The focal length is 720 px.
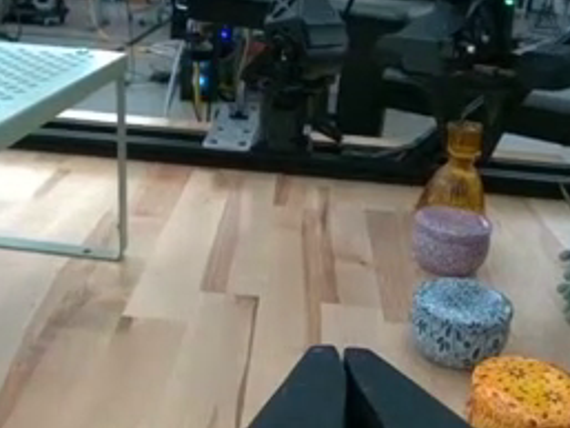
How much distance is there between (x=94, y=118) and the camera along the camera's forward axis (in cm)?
78.9

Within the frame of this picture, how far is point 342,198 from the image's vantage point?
69.3 centimetres

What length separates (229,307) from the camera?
0.503 m

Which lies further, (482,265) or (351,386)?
(482,265)

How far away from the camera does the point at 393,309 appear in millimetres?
515

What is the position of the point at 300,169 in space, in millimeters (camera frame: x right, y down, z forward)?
(16, -46, 768)

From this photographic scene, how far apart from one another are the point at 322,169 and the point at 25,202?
30.4cm

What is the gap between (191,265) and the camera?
55.3 cm

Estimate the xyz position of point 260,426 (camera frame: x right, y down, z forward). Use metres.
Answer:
(-0.003, 0.023, 0.076)

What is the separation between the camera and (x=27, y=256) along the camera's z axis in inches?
21.70

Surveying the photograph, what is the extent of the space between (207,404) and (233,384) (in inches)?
0.98

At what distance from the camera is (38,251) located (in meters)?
0.556

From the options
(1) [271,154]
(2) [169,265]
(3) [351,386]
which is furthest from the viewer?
(1) [271,154]

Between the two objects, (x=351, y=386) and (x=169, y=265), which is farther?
(x=169, y=265)

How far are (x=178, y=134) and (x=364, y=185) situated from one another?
0.706 feet

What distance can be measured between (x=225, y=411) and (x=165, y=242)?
21.2 centimetres

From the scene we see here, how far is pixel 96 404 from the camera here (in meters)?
0.398

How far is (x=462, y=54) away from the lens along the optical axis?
2.004 ft

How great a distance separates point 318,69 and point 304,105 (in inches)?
2.17

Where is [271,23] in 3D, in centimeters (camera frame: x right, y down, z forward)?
(-1.3, -18.8, 72.0)

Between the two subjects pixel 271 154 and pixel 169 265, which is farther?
pixel 271 154

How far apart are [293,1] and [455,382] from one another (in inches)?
16.26

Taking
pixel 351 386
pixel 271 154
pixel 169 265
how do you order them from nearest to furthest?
pixel 351 386, pixel 169 265, pixel 271 154
